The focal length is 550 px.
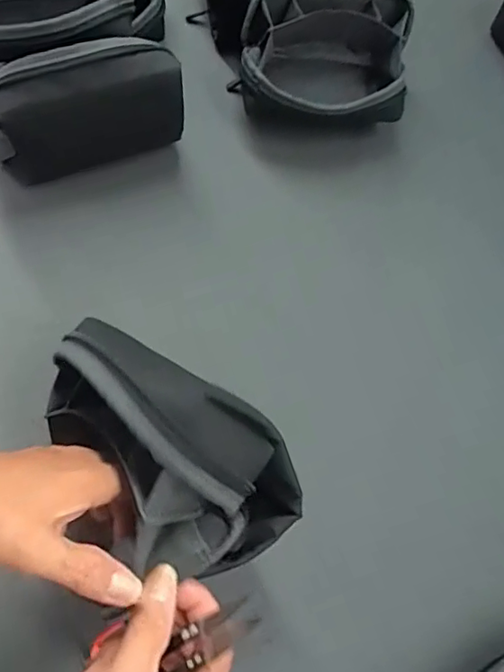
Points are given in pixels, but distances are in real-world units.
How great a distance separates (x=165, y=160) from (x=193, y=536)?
37.6 centimetres

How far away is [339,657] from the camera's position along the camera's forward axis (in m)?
0.489

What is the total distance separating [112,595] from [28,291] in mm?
392

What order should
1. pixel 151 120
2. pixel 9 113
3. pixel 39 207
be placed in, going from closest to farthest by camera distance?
1. pixel 9 113
2. pixel 151 120
3. pixel 39 207

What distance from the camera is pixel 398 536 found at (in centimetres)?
52.3

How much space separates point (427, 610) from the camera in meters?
0.489

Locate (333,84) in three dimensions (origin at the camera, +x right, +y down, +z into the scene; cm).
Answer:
(8.8, -27.4, 57.3)

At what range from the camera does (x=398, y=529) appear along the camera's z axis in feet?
1.724

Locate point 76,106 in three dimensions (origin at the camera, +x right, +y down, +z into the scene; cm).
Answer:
(-14.4, -18.9, 42.1)

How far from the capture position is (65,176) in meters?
0.503

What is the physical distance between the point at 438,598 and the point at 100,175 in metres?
0.478

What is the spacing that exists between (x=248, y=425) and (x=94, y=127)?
0.306 metres

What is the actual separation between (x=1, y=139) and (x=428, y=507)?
546mm

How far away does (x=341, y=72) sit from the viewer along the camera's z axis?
56.4 cm

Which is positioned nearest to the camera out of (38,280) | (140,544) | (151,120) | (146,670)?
(146,670)

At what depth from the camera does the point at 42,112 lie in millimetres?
413

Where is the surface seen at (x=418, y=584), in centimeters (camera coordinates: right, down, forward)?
(13.7, 20.3, 50.0)

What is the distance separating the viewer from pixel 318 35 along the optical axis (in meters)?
0.543

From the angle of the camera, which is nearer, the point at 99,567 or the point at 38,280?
the point at 99,567

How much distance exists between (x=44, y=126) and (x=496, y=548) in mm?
524

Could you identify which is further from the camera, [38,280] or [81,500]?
[38,280]

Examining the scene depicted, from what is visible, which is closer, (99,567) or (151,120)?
(99,567)

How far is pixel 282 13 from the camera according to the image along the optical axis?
1.676 feet
